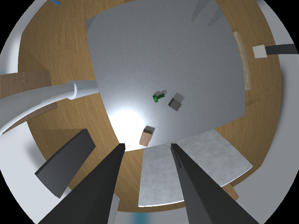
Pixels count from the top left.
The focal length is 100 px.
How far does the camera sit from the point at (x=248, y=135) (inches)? 59.2 in
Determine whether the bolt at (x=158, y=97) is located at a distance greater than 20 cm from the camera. yes
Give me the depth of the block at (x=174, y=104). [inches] 14.0 in
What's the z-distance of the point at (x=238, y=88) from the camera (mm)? 354 mm
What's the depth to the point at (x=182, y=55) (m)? 0.329 m
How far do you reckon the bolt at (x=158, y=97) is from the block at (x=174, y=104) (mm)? 68 mm
